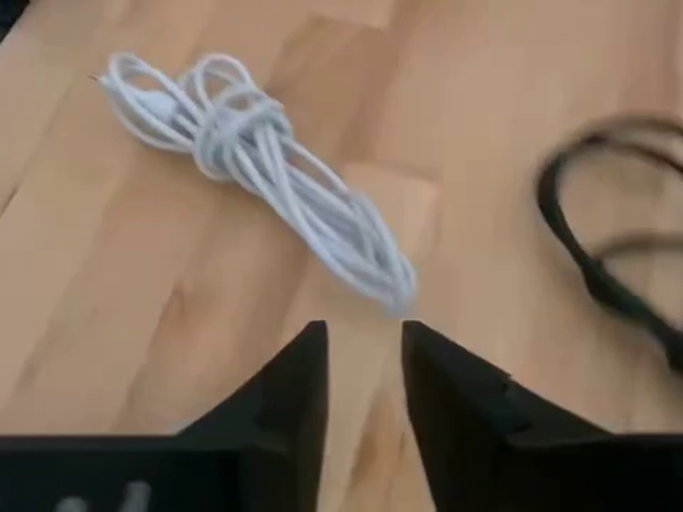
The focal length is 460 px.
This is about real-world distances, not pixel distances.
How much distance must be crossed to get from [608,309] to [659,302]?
0.082 feet

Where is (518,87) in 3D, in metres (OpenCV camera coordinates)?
(0.085, -0.081, 0.223)

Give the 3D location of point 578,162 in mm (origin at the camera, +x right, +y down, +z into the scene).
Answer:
(106, -42, 208)

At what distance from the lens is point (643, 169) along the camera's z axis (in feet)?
0.677

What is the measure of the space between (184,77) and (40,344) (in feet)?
0.426

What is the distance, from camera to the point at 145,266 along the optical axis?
0.629 ft

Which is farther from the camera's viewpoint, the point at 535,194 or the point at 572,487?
the point at 535,194

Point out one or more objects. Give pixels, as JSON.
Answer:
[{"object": "plain black cable", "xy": [672, 243]}, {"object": "white cable", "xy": [259, 162]}]

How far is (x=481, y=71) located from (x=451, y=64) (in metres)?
0.015

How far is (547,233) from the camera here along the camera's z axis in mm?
197

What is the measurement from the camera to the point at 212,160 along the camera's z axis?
0.620 ft

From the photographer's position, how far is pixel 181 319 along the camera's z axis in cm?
18.4

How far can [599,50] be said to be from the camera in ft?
0.755

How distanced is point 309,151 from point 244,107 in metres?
0.034

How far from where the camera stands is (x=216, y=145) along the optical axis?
0.184 meters

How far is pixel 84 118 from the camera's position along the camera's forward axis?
217mm
